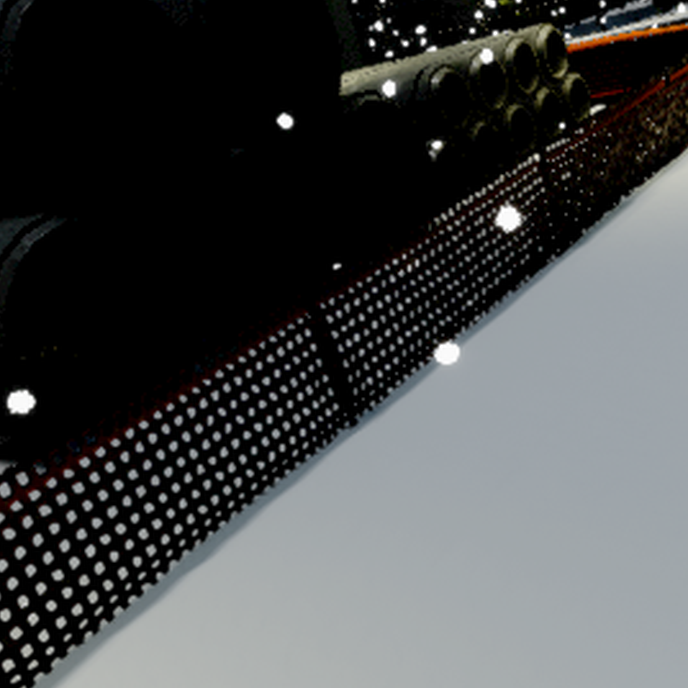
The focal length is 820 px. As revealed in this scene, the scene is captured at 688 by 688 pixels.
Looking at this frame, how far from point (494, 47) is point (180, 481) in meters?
10.8

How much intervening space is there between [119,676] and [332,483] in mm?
1690

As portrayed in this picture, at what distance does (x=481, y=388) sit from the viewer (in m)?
5.83

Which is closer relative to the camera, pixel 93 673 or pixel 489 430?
pixel 93 673

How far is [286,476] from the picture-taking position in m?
5.55

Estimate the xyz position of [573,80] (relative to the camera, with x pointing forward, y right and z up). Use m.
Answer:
(14.73, 4.20, 4.70)

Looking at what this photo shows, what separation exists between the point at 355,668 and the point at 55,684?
65.8 inches

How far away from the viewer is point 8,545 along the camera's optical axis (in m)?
4.21

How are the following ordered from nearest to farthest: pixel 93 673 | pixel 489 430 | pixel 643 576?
pixel 643 576, pixel 93 673, pixel 489 430

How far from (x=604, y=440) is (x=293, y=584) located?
1.95m

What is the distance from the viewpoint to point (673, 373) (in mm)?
5105

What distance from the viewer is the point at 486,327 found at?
689 centimetres

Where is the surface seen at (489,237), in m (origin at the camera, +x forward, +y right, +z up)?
(7.09, 1.29, 0.91)

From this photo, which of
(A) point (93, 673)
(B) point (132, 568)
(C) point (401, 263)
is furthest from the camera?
(C) point (401, 263)

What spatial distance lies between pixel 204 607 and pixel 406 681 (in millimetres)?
1457

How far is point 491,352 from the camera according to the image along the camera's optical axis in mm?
6353

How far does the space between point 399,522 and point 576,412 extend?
4.55ft

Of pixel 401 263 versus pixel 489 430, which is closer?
pixel 489 430

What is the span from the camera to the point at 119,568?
15.2ft

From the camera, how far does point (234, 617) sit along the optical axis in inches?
169

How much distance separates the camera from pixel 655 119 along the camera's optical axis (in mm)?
9586

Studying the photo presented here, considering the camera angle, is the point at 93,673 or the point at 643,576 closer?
the point at 643,576

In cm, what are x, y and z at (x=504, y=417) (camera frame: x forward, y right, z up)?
(532, 108, -49)
